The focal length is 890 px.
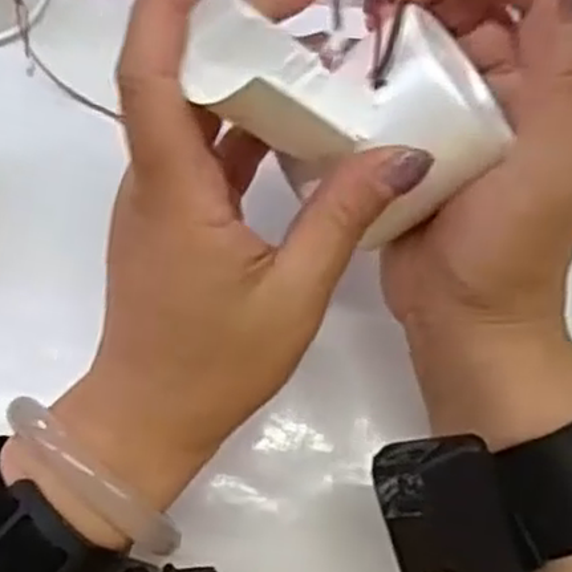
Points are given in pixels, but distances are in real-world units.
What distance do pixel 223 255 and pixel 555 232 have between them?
95mm

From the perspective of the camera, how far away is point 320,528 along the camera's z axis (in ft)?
1.100

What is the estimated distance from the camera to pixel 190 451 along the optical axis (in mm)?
264

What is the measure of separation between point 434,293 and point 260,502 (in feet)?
0.350

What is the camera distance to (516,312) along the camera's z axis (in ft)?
0.901

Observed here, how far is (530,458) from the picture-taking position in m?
0.278

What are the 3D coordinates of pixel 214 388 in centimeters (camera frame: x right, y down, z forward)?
(-2.1, 2.9, 25.4)

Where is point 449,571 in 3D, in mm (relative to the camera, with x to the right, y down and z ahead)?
(45, 81, 259)

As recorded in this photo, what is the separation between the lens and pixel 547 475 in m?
0.277

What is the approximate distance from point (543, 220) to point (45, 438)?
0.520 ft

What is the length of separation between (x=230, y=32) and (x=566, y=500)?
167 millimetres

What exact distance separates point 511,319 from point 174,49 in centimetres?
12.8

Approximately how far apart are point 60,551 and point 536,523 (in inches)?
5.58

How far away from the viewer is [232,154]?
307 millimetres

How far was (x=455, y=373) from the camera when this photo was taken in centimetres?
28.9

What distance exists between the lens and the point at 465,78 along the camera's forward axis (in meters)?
0.308

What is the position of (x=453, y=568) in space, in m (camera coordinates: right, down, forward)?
(0.046, 0.080, 0.259)

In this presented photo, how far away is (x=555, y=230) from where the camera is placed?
265 mm
